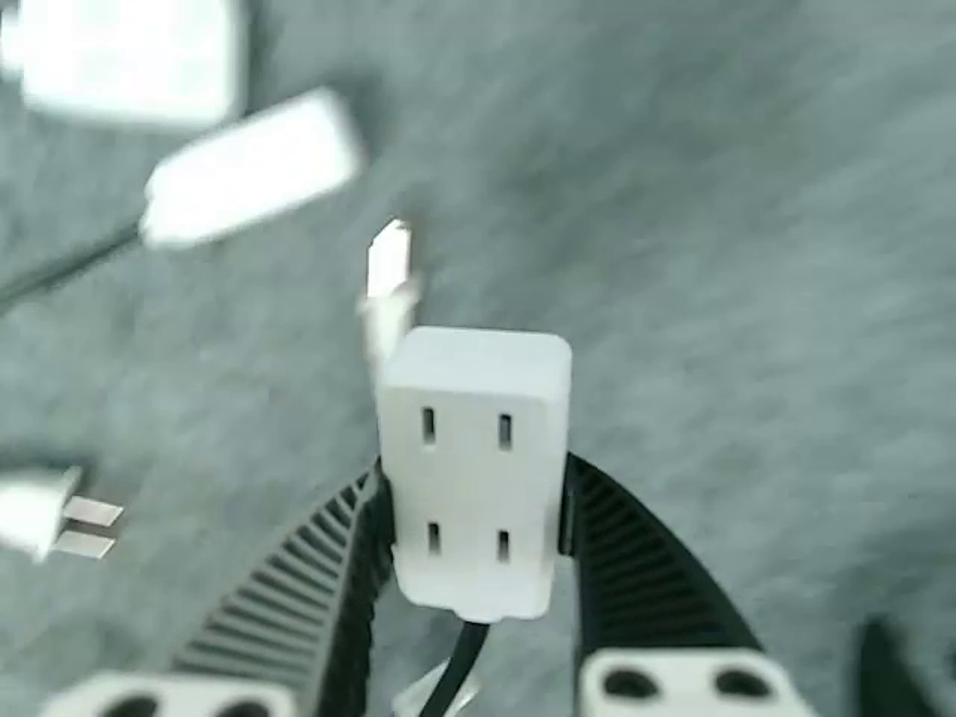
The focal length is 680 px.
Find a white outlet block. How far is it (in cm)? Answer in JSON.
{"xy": [472, 402], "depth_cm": 10.7}
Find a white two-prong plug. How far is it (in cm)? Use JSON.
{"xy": [111, 78], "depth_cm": 16.0}
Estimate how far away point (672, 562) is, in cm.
9.6
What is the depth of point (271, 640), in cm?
8.1
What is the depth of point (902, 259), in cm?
19.0
